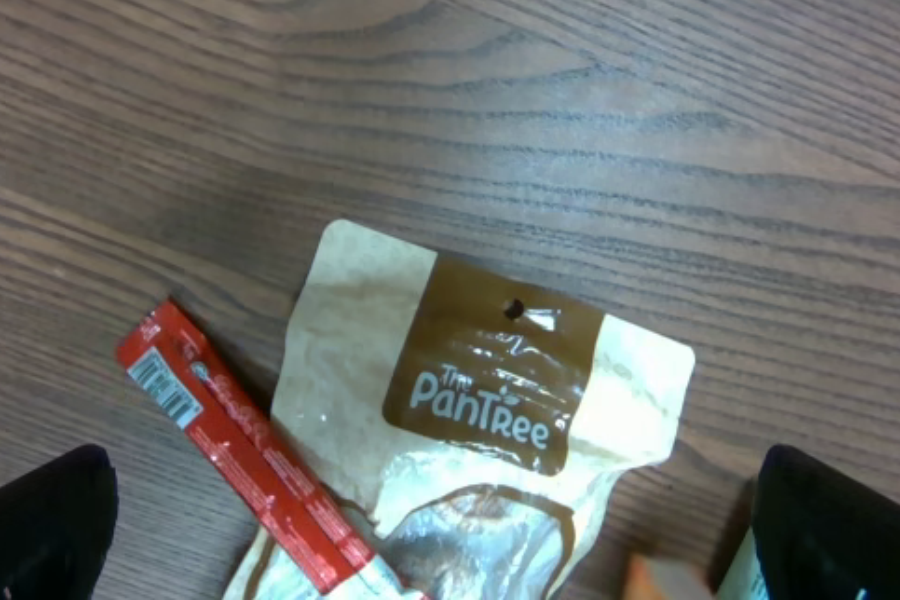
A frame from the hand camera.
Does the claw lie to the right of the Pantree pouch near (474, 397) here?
Nope
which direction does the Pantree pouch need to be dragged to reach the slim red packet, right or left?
Left
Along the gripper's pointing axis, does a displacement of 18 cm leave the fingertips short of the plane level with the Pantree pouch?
Nope
